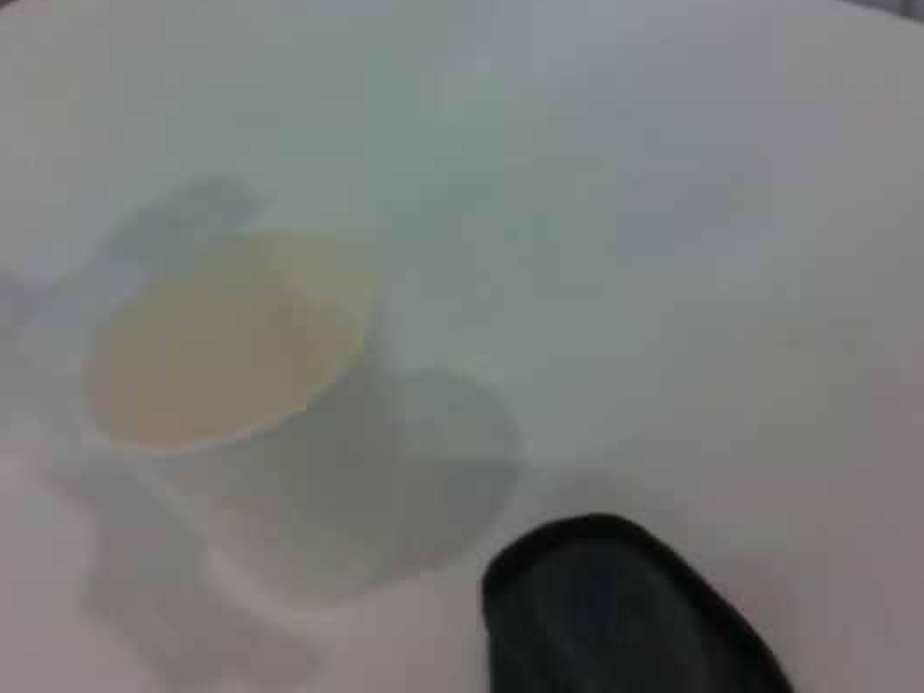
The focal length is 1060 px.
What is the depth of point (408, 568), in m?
0.292
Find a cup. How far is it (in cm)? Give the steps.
Position in the image: (235, 378)
Endpoints: (157, 281), (395, 504)
Size in pixels = √((395 - 157)² + (504 - 281)²) = 326 px
Physical size ≈ 8.5 cm
Distance from the camera = focal length · physical size / size in pixels = 1060 · 8.5 / 326 = 27.6 cm
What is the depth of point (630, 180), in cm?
38.7
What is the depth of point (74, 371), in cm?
38.3
